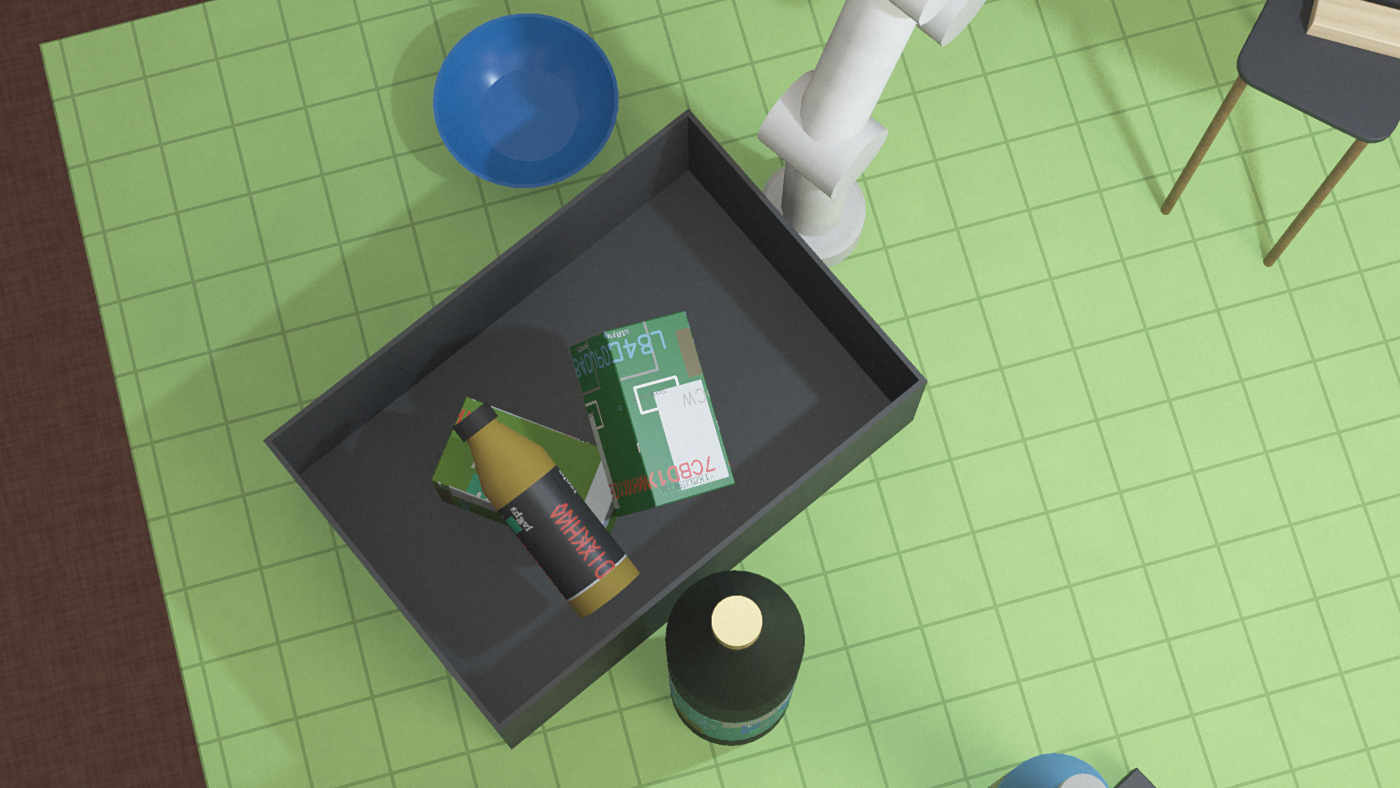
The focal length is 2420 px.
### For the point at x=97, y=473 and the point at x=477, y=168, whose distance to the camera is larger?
point at x=97, y=473

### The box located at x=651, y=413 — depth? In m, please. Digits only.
1.6

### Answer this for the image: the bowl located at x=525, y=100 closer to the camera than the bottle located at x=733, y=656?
no

